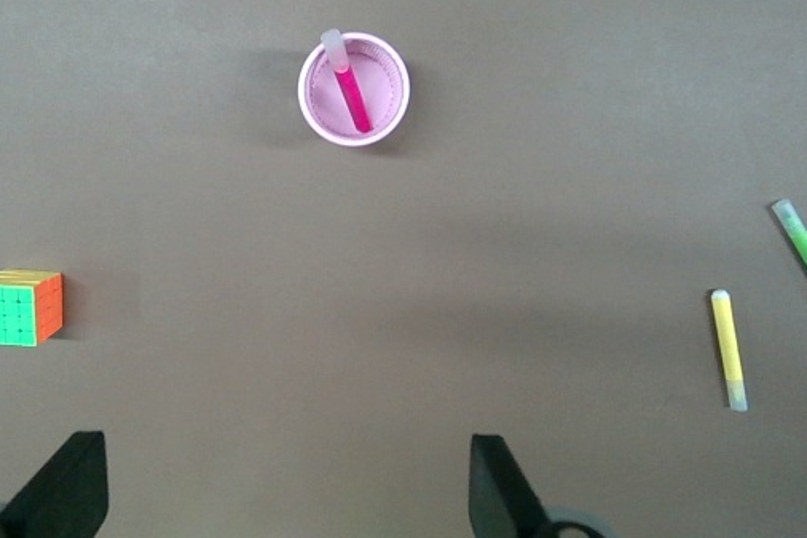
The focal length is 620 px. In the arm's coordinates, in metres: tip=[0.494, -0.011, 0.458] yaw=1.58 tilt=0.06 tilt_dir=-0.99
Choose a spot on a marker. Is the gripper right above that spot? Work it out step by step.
Marker: pixel (353, 98)
Where the gripper would land: (340, 245)
Offset right in the picture ≈ 0.016 m
Offset up in the picture ≈ 0.137 m
Picture right, in the arm's axes = (cos(yaw), sin(yaw)) = (cos(1.58), sin(1.58)) = (-0.009, 1.000)
Picture up, in the arm's axes = (-sin(yaw), cos(yaw)) = (-1.000, -0.009)
Move = offset right × picture right + offset up × picture up = 0.016 × (-0.009, 1.000) + 0.137 × (-1.000, -0.009) = (-0.137, 0.015) m
New position = tip + move = (0.494, -0.011) + (-0.137, 0.015) = (0.357, 0.004) m
Length of the move = √((-0.137)² + 0.015²) = 0.138 m
Lined up (within 0.02 m)? 0.138 ≥ 0.02, so no
